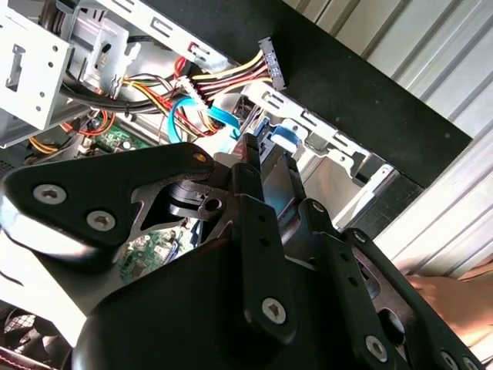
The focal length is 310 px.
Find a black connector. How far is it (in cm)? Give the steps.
Position in the image: (266, 44)
Opposite edges: (264, 38), (281, 89)
Size in the image = sqrt((281 - 264)**2 + (89 - 38)**2) = 54 px
True size ~ 2.4 cm
Distance = focal length * true size / size in the image = 310 * 2.4 / 54 = 13.8 cm
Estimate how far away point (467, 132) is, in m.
0.331
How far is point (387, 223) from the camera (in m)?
0.189
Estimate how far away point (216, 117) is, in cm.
23.3
